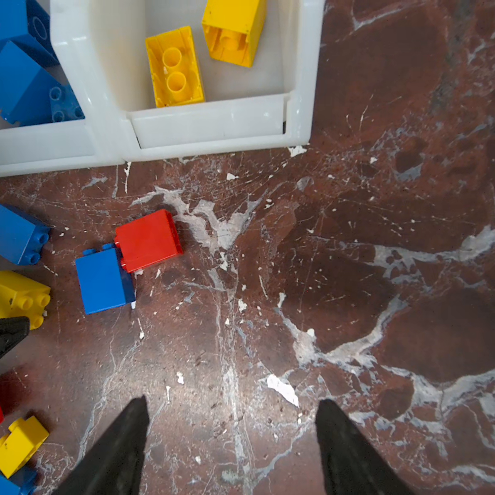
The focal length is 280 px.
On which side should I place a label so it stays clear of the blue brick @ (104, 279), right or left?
Right
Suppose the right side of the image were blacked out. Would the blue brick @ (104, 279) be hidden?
No
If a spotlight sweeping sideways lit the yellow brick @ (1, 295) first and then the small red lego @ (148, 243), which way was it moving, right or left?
Right
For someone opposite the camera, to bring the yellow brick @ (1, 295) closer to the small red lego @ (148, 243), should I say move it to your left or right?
Left
